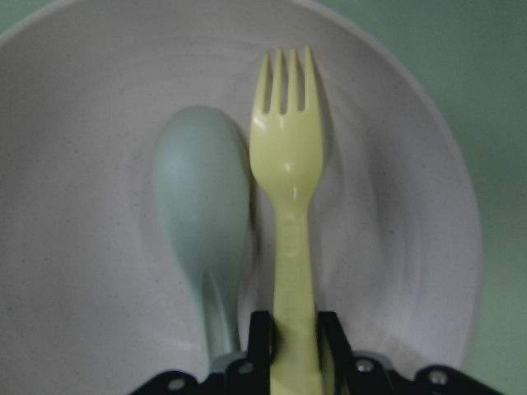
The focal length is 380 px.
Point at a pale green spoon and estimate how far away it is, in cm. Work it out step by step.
Position in the image: (200, 164)
Opposite edges: (200, 107), (200, 320)
Size in pixels = 320 − 107 = 213 px
Physical size ≈ 8.4 cm
Depth = focal length × physical size / size in pixels = 380 × 8.4 / 213 = 15.0 cm
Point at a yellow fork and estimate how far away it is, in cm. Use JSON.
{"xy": [286, 137], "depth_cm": 13.9}
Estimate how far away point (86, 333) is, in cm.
15.6
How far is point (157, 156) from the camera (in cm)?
14.5
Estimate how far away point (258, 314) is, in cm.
15.3
